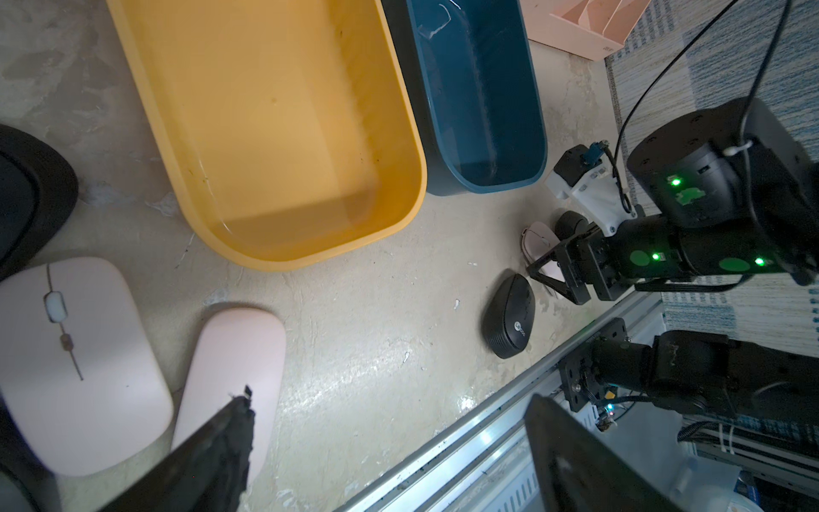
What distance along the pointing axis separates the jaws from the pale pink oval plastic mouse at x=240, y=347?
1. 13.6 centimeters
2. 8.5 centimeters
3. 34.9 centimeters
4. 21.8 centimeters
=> 2
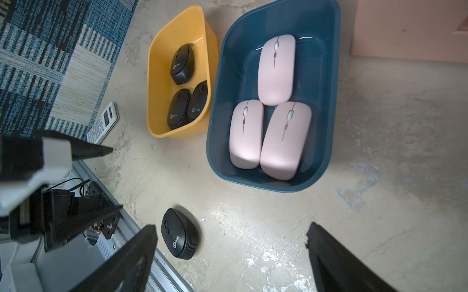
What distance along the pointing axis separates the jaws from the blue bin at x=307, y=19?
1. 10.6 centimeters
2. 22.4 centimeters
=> 2
